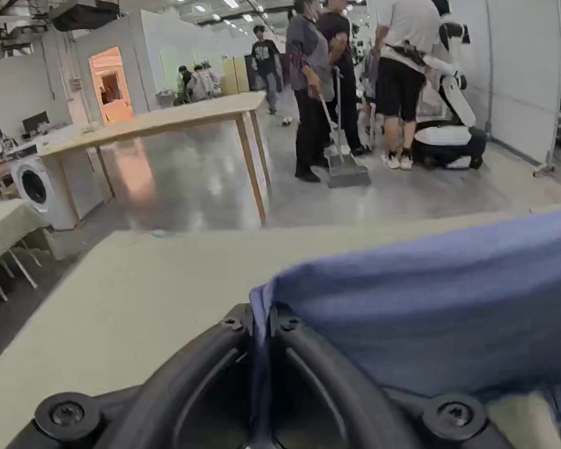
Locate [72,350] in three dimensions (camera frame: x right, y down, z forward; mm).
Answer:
(-495, 332, 482)

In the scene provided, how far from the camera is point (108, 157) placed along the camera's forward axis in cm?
400.9

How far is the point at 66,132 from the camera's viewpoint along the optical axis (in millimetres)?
1673

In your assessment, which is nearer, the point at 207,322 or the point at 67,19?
the point at 207,322

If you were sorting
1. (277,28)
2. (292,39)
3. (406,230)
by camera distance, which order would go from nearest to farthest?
(406,230), (292,39), (277,28)

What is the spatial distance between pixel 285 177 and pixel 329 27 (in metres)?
1.373

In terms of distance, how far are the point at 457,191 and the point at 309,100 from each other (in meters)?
1.281

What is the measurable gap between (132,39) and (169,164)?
4469mm

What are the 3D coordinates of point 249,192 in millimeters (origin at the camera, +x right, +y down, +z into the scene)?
(-250, -255, 2138)

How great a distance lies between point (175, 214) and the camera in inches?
77.67

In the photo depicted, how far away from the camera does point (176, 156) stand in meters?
3.366

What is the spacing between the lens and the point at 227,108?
143.0cm

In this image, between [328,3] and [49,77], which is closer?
[328,3]

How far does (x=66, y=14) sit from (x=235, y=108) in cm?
586.7

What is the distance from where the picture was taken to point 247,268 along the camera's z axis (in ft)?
2.324

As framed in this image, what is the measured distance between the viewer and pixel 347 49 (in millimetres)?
1955

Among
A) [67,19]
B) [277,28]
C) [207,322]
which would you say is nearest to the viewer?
[207,322]

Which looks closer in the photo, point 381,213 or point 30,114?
point 381,213

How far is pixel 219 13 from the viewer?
5541 millimetres

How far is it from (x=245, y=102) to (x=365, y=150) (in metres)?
1.398

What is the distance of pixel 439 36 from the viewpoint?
4.858ft

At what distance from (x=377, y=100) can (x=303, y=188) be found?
945 millimetres

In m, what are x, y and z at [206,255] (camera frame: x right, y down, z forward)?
(-0.219, 0.095, 0.773)
